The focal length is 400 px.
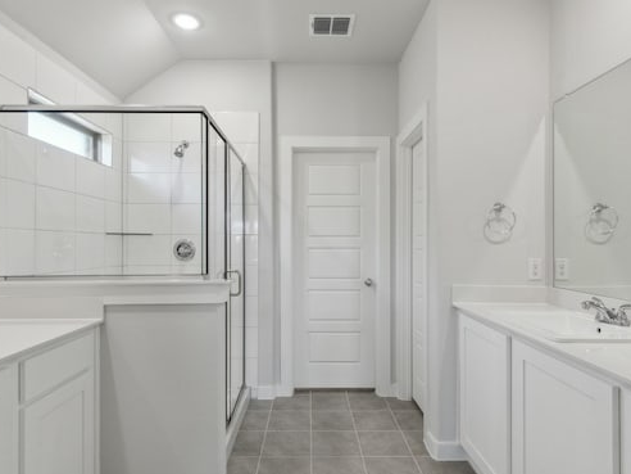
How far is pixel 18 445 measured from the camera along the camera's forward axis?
1.27 m

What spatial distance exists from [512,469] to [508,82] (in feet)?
6.50

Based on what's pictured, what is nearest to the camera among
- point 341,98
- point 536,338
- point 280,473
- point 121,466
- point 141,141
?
point 536,338

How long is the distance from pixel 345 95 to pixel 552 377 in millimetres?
2562

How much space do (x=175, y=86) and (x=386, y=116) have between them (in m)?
1.72

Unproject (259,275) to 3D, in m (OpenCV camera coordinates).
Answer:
(-0.45, 0.31, 3.16)

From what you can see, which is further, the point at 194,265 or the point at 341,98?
the point at 341,98

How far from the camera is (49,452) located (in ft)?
4.60

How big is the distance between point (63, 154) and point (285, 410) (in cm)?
223

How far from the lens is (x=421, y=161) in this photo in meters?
2.95

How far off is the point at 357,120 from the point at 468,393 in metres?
2.19

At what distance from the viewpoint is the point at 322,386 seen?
3323 mm

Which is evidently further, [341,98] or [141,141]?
[341,98]

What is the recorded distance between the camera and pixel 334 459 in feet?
7.42

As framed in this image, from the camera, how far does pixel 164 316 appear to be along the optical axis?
1783 millimetres

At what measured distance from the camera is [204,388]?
1793mm

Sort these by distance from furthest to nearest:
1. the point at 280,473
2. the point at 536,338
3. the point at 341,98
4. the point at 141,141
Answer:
the point at 341,98 → the point at 141,141 → the point at 280,473 → the point at 536,338

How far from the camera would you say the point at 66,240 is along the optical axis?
2244mm

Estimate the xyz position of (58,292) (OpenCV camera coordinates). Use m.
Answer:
(-1.14, 0.24, 1.74)

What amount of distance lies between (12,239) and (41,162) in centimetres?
46

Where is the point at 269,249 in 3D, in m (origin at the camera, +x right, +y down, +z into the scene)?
(-0.37, 0.10, 3.17)

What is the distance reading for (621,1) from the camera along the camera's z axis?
6.10 ft

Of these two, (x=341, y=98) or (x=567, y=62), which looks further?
(x=341, y=98)
